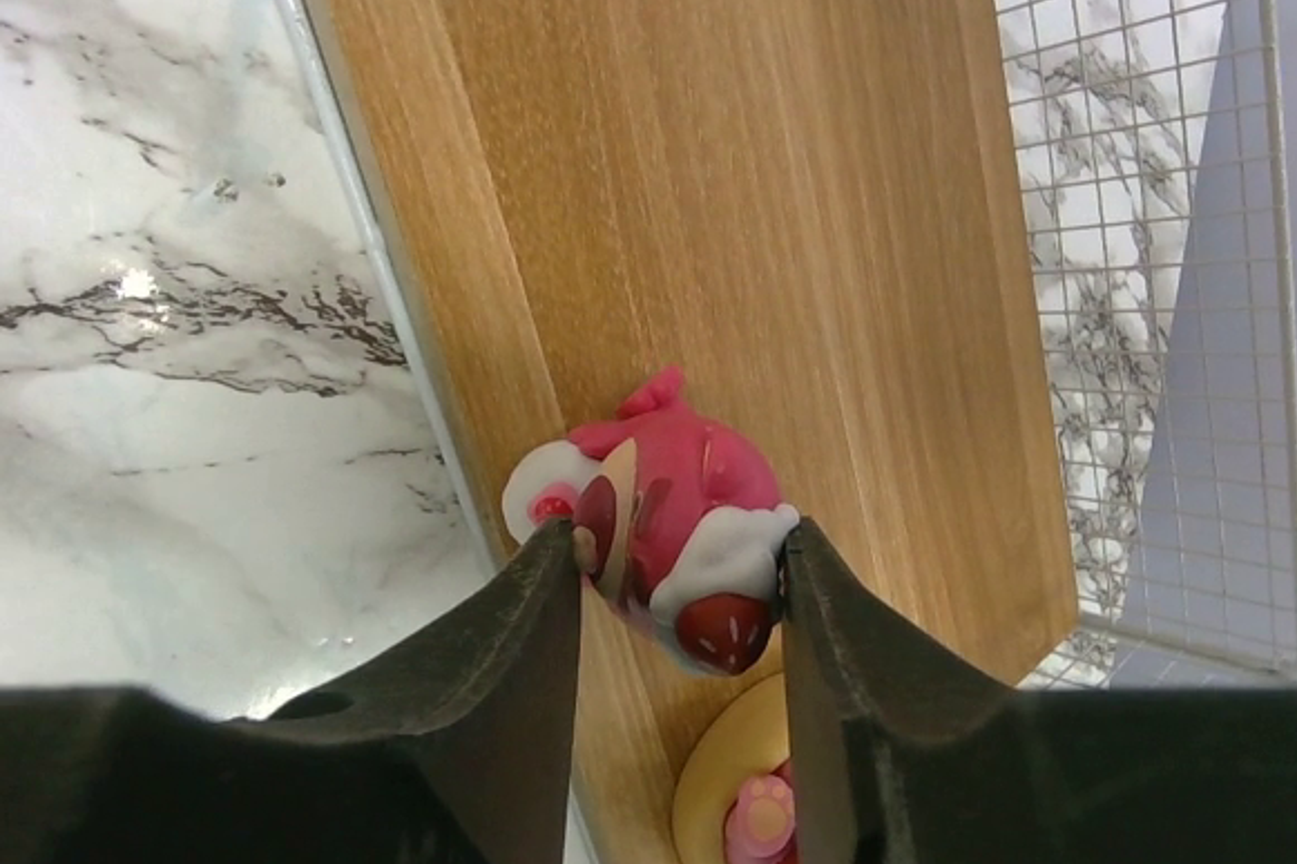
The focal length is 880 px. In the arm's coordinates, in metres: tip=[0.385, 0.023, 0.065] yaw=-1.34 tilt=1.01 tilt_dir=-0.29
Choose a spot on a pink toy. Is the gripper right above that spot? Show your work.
Pink toy: at (677, 507)
Where the gripper would land: (684, 540)
Error right in the picture: about -0.010 m
Error up in the picture: about 0.007 m
Picture right, in the arm's axes = (cos(yaw), sin(yaw)) = (cos(-1.34), sin(-1.34)) = (0.229, -0.973)
Picture up, in the arm's axes = (-sin(yaw), cos(yaw)) = (0.973, 0.229)
Move = error right * picture right + error up * picture up = -0.010 * (0.229, -0.973) + 0.007 * (0.973, 0.229) = (0.005, 0.011) m
Target = tip + move = (0.385, 0.023) + (0.005, 0.011) = (0.390, 0.034) m
Distance to move = sqrt(0.005^2 + 0.011^2) = 0.012 m
Lined up (within 0.02 m)? 0.012 < 0.02, so yes
